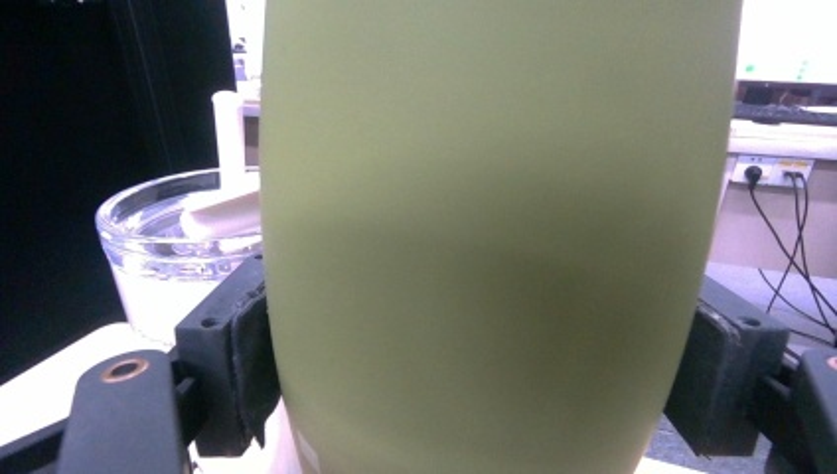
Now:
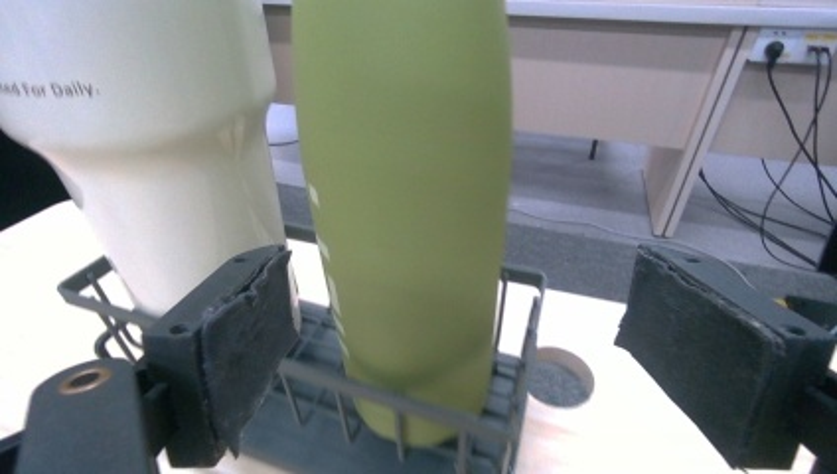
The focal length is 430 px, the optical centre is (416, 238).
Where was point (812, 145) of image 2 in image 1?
[801, 258]
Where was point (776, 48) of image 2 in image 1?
[755, 171]
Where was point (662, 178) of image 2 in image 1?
hidden
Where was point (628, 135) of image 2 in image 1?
hidden
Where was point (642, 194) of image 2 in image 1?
hidden
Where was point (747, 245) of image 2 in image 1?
hidden
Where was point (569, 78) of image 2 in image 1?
hidden
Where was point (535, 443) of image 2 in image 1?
out of view
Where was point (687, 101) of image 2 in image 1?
hidden
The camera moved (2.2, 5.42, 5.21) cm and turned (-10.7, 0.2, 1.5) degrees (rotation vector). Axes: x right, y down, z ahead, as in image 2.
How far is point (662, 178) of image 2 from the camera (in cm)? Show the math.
Match in image 1: hidden, so can't triangulate
Estimated depth ≈ 153.6 cm
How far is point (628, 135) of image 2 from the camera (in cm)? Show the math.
Match in image 1: hidden, so can't triangulate
Estimated depth ≈ 134.0 cm
